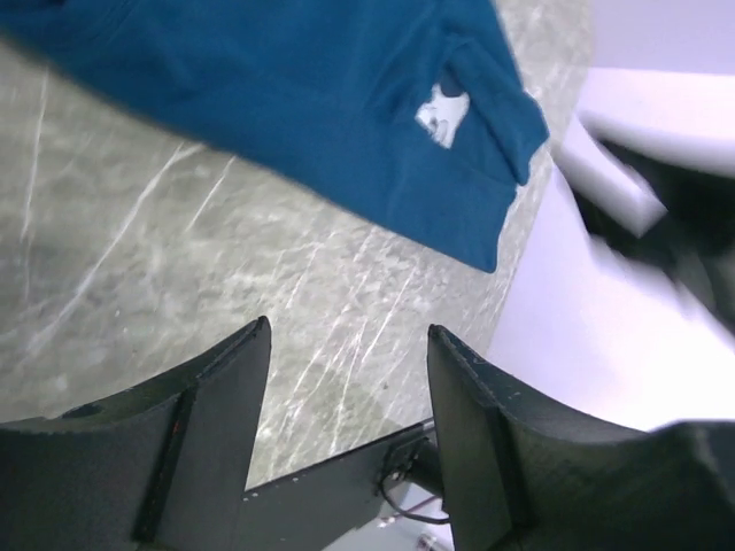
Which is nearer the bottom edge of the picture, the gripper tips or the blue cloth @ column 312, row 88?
The gripper tips are nearer the bottom of the picture than the blue cloth @ column 312, row 88.
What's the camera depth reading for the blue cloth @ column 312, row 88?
It's about 25.8 cm away.
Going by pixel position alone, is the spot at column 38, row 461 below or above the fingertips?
The spot at column 38, row 461 appears below the fingertips in the picture.
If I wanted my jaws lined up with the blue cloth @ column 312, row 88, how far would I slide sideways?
2.7 cm left to line up with the blue cloth @ column 312, row 88.
